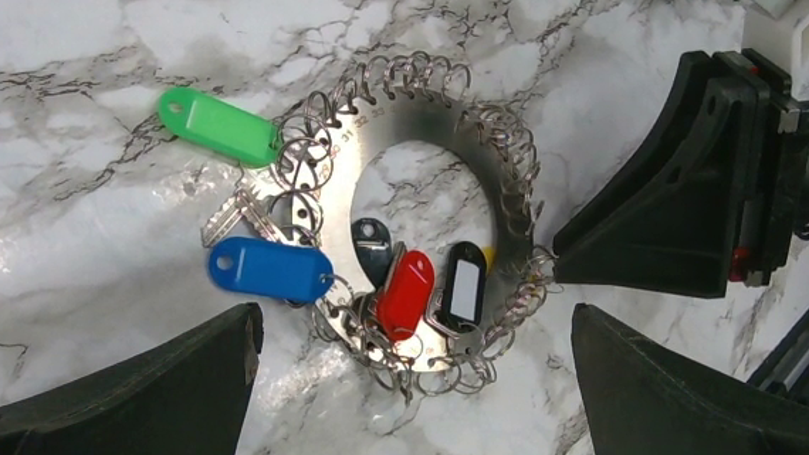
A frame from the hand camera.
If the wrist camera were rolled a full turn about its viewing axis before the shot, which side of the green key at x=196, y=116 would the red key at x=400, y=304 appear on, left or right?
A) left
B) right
B)
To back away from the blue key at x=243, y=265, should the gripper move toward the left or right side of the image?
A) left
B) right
B)
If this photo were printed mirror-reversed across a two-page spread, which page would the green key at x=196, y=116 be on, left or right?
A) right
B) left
A)
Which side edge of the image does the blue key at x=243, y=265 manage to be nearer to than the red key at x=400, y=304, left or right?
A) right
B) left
B)
